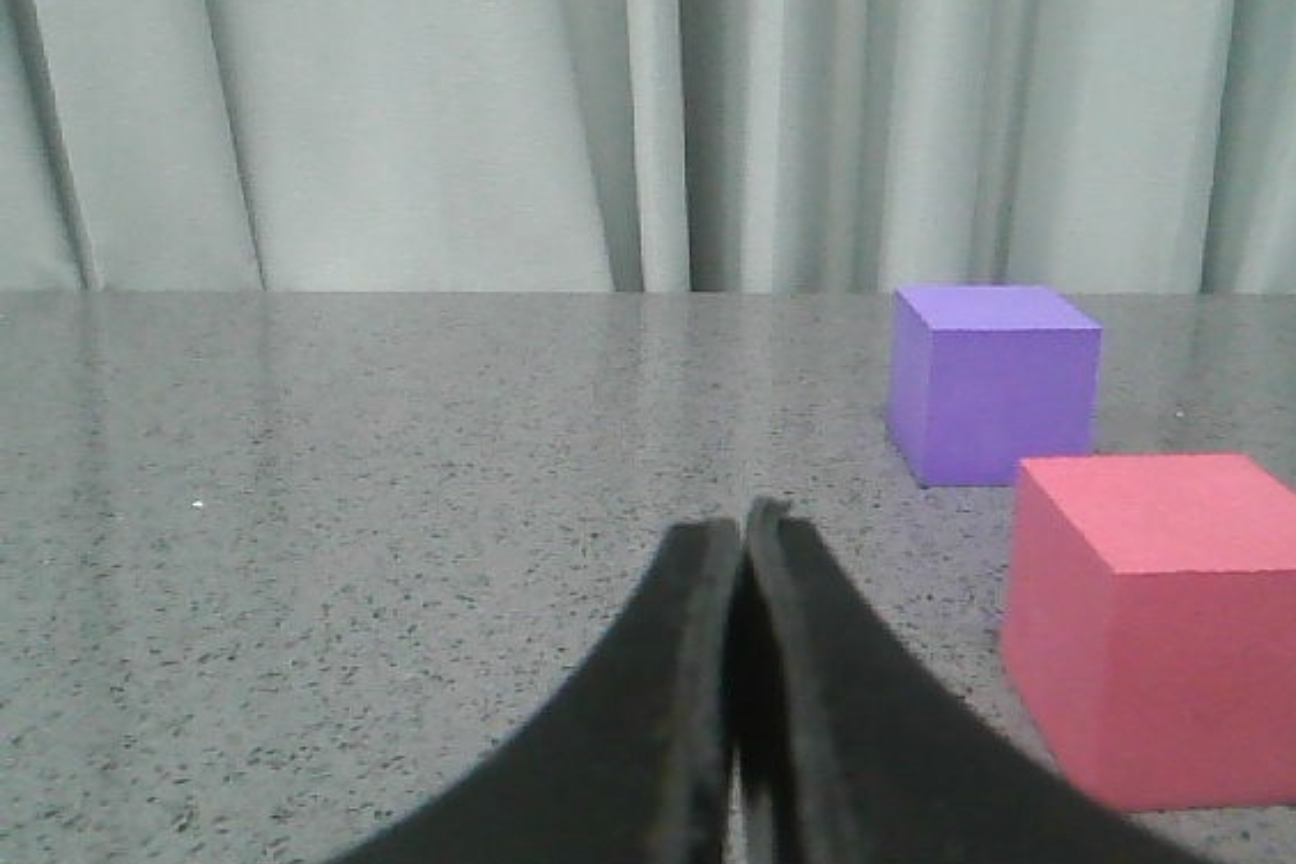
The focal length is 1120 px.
Which has the larger distance to the camera, the pink-red cube at (x=1196, y=626) or the purple cube at (x=993, y=382)? the purple cube
Tell me how wide the purple cube at (x=993, y=382) is. (in centimetres) 8 cm
Work out how far the pink-red cube at (x=1196, y=626) is from the purple cube at (x=993, y=382). (in centimetres) 17 cm
